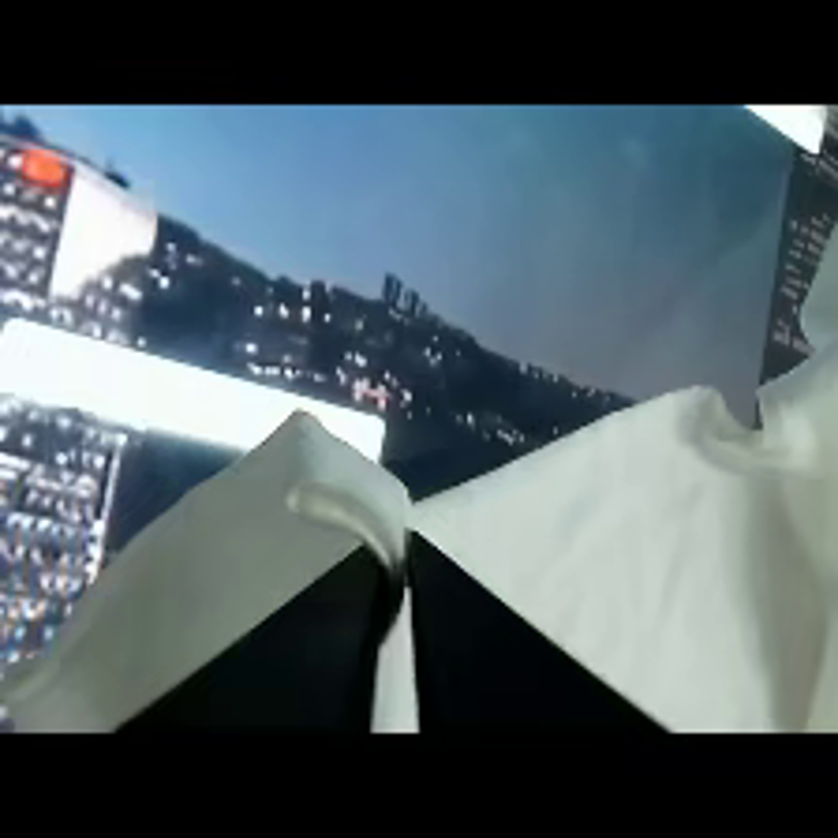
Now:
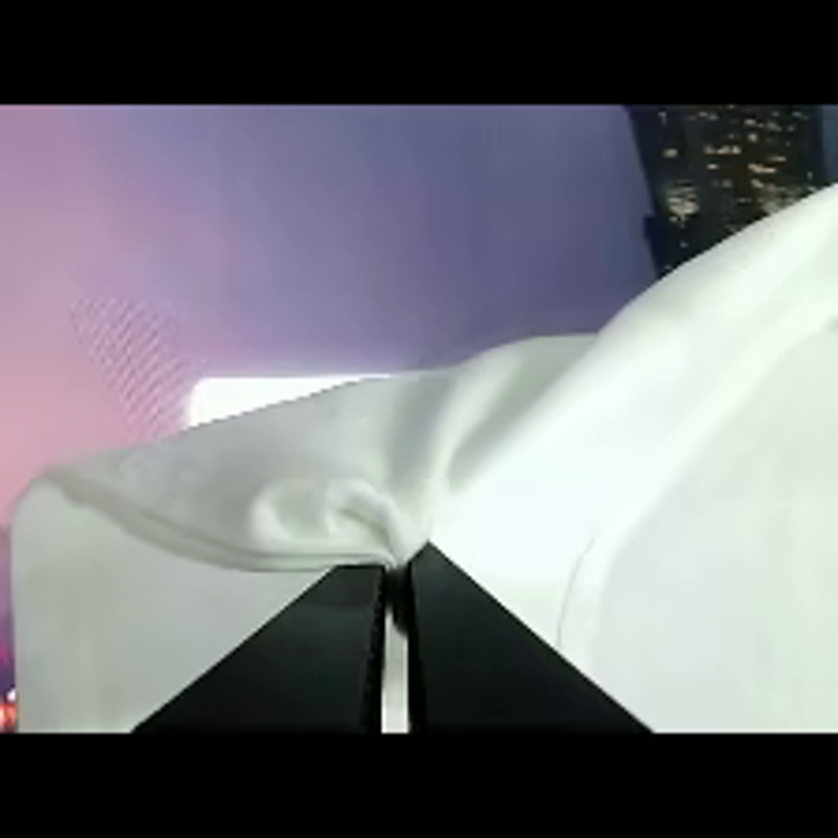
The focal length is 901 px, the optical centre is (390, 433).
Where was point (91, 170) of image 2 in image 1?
[204, 232]
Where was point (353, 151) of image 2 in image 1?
[468, 289]
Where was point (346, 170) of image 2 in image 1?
[456, 308]
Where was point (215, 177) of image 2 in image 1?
[331, 280]
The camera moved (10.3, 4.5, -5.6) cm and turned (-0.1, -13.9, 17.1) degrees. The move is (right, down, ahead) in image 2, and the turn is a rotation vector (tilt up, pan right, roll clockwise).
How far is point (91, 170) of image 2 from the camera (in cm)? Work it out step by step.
In image 1: (204, 232)
Lens distortion: small
Without the rotation = (204, 232) rotated by (0.1, 13.9, -17.1) degrees = (373, 266)
Disparity in x = 373 − 91 = 282 px
Pixels from centre = 373 − 390 = -17 px
Depth = (focal length × move right − pixels from centre × move ahead) ÷ disparity = (901 × 10.3 − (-17) × (-5.6)) ÷ 282 = (9280.3 − 95.2) ÷ 282 = 9185.1 ÷ 282 = 32.6 cm
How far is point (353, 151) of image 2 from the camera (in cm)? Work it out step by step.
In image 1: (468, 289)
Lens distortion: small
Without the rotation = (468, 289) rotated by (0.1, 13.9, -17.1) degrees = (645, 230)
Disparity in x = 645 − 353 = 292 px
Pixels from centre = 645 − 390 = 255 px
Depth = (focal length × move right − pixels from centre × move ahead) ÷ disparity = (901 × 10.3 − 255 × (-5.6)) ÷ 292 = (9280.3 − (-1428)) ÷ 292 = 10708.3 ÷ 292 = 36.7 cm
